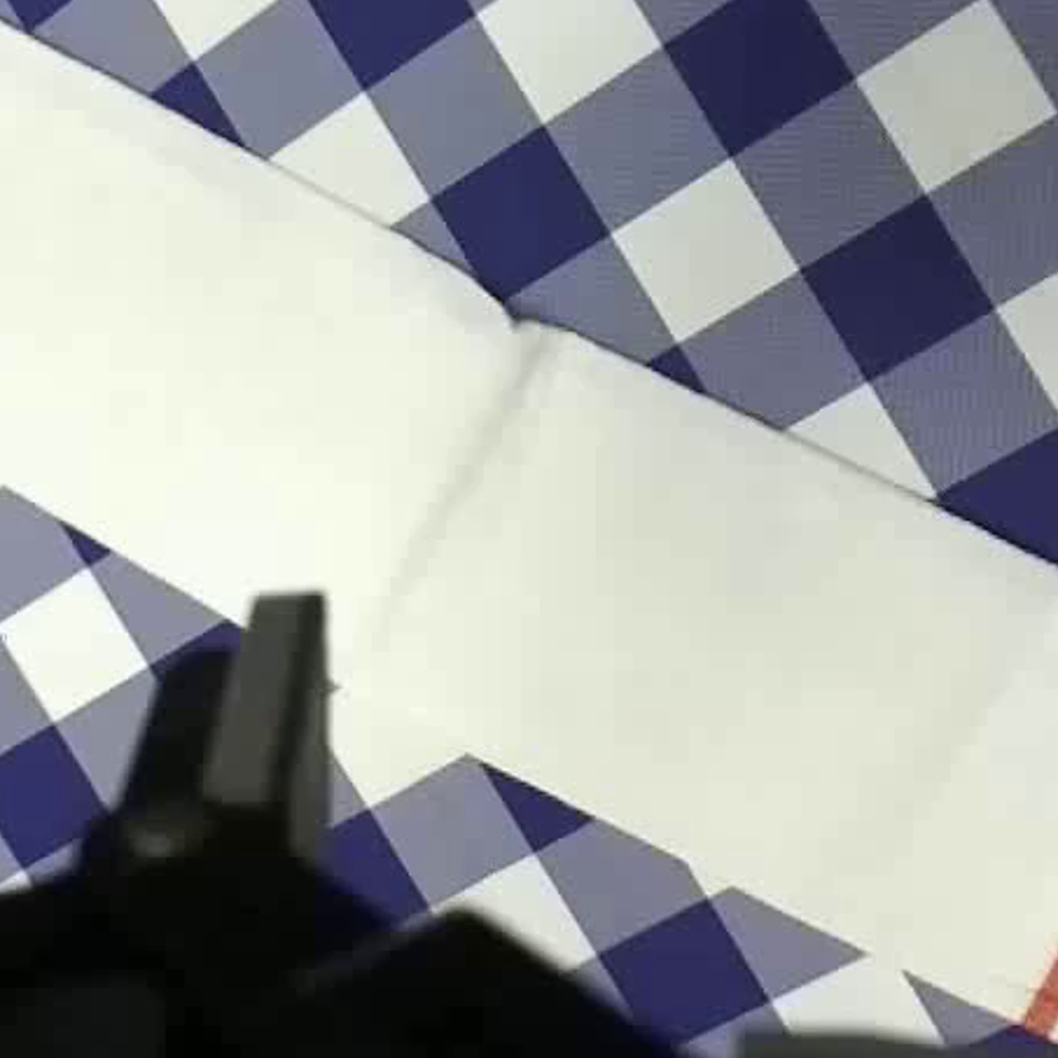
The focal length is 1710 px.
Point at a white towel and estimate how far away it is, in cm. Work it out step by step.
Position in the image: (657, 613)
Edges: (364, 786), (589, 345)
Apparent size = √((589 − 364)² + (786 − 345)²) = 495 px
Physical size ≈ 17.4 cm
Distance = focal length × physical size / apparent size = 1710 × 17.4 / 495 = 60.1 cm
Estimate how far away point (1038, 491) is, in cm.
53.0
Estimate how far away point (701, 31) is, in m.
0.533
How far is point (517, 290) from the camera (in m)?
0.560
